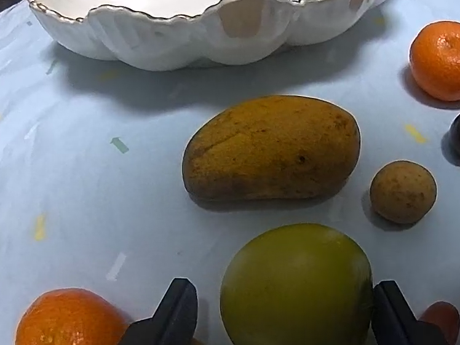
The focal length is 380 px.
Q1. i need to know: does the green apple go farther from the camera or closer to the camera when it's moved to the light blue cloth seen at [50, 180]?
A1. Farther

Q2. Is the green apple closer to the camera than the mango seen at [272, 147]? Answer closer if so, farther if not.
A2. Closer

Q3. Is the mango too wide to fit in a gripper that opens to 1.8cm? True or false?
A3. True

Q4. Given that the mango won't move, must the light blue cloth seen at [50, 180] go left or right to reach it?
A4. Right

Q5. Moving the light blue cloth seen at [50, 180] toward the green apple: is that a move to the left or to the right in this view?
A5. Right

